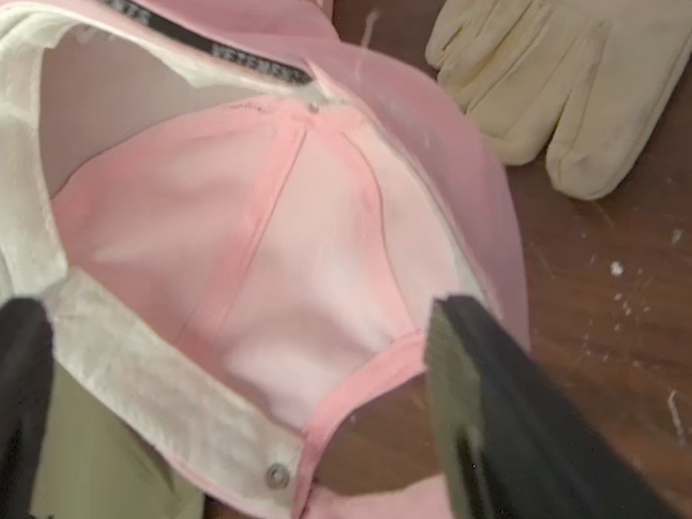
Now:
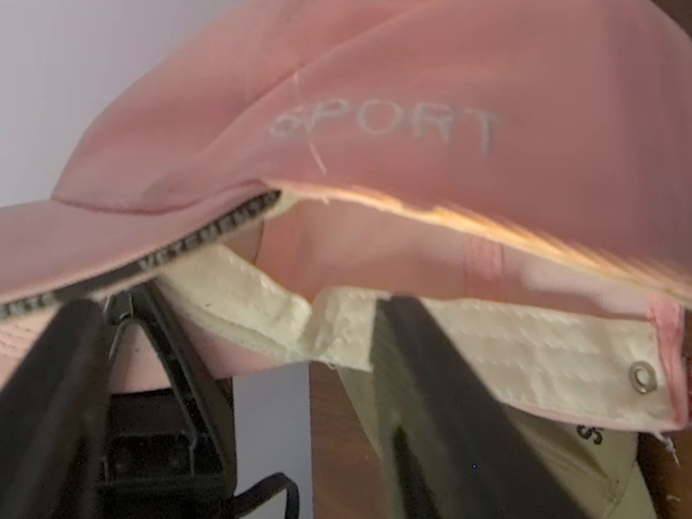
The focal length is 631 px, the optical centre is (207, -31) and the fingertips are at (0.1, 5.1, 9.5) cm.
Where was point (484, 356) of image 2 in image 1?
[165, 401]
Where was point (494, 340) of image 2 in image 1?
[179, 393]
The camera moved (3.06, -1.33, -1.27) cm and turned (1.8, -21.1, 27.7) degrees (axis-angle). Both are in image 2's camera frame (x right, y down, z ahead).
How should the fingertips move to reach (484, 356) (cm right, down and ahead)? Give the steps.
Same point in image 1: (165, 401)
Lens distortion: small, but non-square pixels can throw off triangulation
Estimated depth ≈ 21.9 cm
Right of the camera ≈ 9.6 cm
Down from the camera ≈ 12.6 cm
From the fingertips = (right, down, depth) − fingertips = (9.6, 12.6, 21.9) − (0.1, 5.1, 9.5) = (9.5, 7.5, 12.4) cm
Between the fingers? no
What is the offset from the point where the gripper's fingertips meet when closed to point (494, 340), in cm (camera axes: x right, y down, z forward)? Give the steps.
Same point in image 1: (179, 393)
Lens distortion: small, but non-square pixels can throw off triangulation
Estimated depth ≈ 21.9 cm
Right of the camera ≈ 10.0 cm
Down from the camera ≈ 12.0 cm
From the fingertips = (right, down, depth) − fingertips = (10.0, 12.0, 21.9) − (0.1, 5.1, 9.5) = (9.9, 6.9, 12.4) cm
Between the fingers? no
